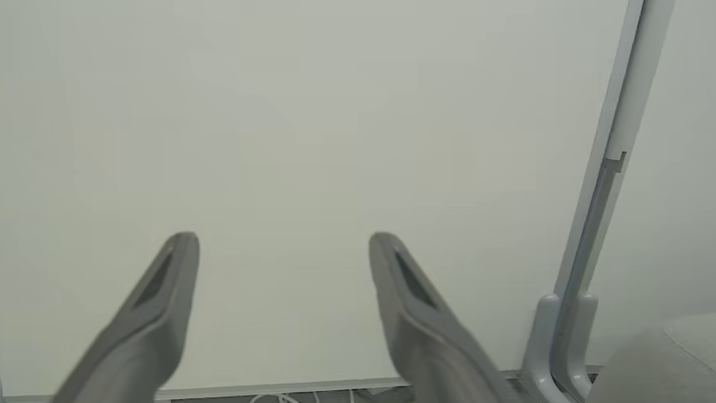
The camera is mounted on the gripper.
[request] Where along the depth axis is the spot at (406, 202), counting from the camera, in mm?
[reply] 739 mm.
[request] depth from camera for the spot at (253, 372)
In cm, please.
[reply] 76.5 cm.
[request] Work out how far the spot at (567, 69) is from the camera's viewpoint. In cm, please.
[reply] 73.9 cm.
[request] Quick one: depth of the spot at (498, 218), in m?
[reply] 0.793 m.
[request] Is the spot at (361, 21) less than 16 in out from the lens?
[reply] Nope.
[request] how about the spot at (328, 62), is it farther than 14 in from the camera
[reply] Yep.
